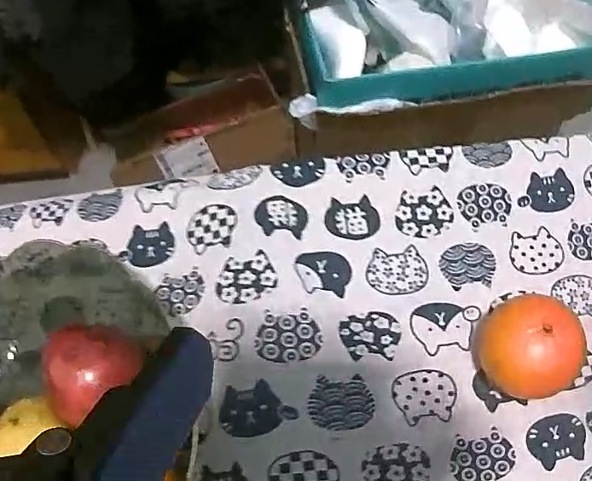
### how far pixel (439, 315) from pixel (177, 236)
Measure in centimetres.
It's about 19.2cm.

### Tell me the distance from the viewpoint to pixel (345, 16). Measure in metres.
Estimated at 0.559m.

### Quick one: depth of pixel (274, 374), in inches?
Looks like 12.1in.

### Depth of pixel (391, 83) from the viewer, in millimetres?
480mm, roughly.

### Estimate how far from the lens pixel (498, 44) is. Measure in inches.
About 19.4in from the camera.

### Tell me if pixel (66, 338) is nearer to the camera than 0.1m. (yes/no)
No

